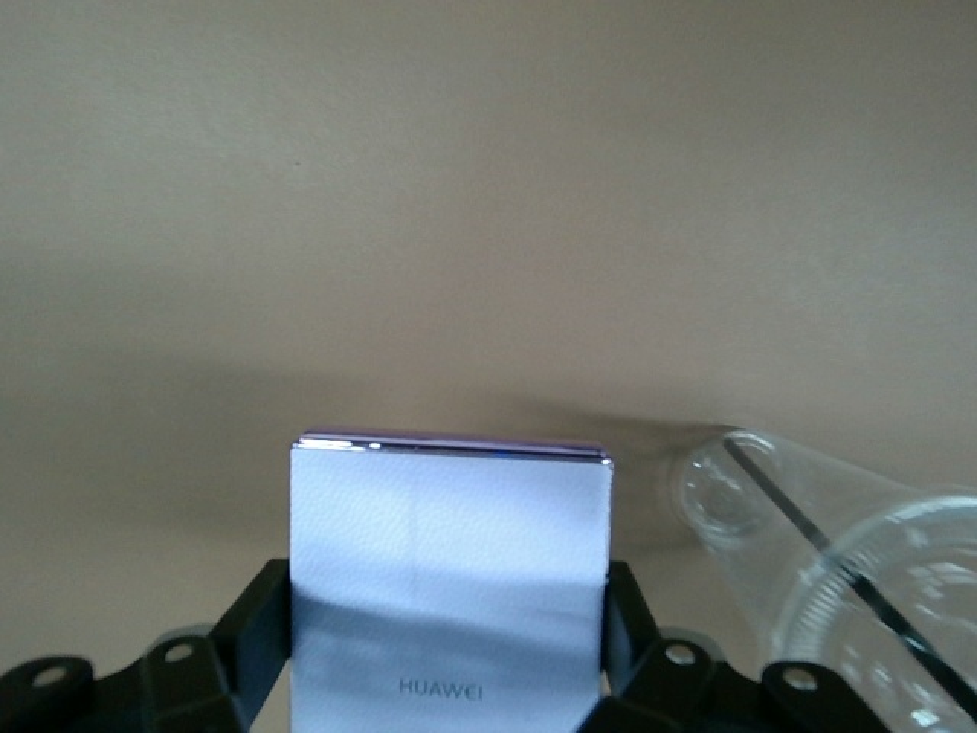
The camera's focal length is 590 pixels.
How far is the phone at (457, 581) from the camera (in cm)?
13.6
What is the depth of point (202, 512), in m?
0.31
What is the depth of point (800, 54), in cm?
27.7
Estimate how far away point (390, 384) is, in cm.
29.8
